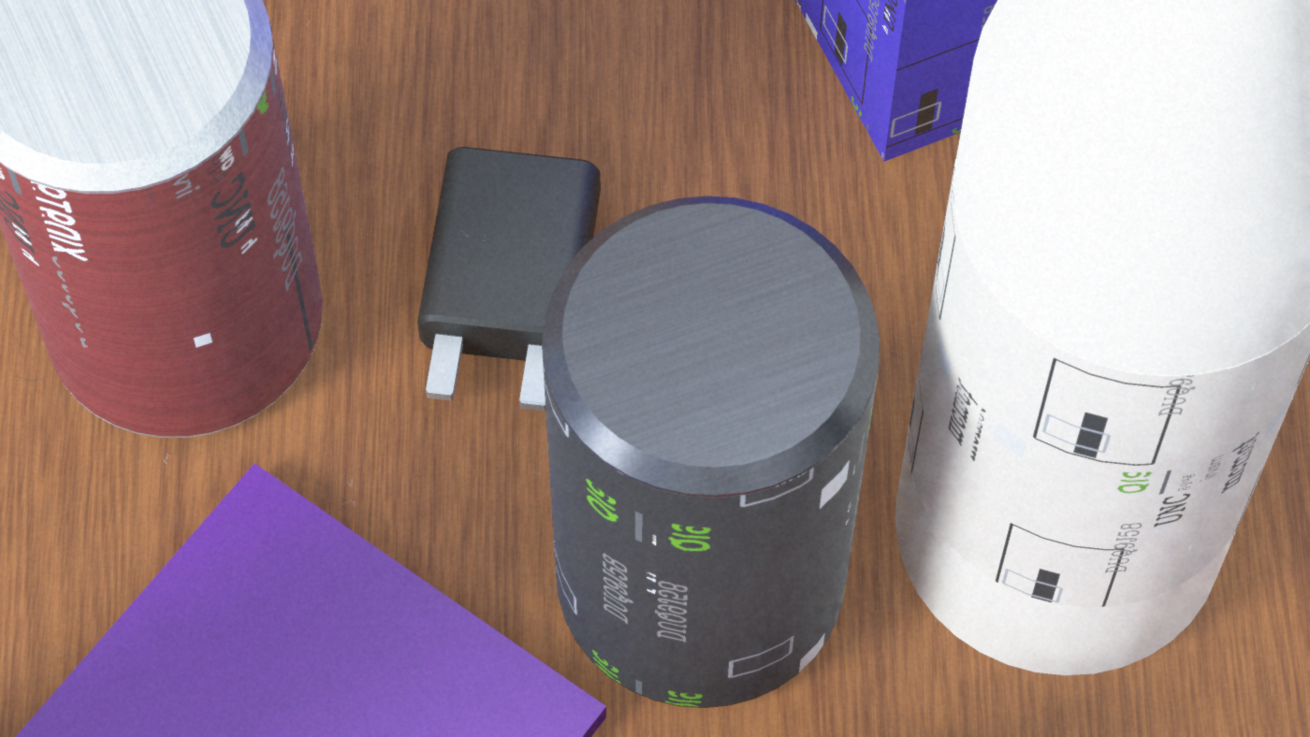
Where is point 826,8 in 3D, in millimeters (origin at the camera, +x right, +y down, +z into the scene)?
(42, -88, 760)

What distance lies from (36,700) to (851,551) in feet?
0.618

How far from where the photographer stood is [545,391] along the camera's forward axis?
611 mm

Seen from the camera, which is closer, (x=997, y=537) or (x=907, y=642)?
(x=997, y=537)

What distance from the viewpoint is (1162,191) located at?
525 millimetres

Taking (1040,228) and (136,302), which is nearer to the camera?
(1040,228)

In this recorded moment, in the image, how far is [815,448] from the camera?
0.594m

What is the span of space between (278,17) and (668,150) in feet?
0.346

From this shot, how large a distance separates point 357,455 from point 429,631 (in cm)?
5.1

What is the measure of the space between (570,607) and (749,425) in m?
0.109

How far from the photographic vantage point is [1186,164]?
0.521m

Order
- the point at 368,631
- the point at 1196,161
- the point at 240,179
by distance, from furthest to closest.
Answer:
the point at 368,631
the point at 240,179
the point at 1196,161

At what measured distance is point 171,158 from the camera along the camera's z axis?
622 mm

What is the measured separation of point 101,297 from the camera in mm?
663

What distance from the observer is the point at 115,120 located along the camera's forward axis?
624 millimetres

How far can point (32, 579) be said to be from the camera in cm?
71.1

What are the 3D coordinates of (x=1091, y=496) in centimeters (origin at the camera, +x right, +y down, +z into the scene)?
(8.7, 2.5, 61.7)

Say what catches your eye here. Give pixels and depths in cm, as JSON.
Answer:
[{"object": "can", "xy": [156, 208], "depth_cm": 63.1}]
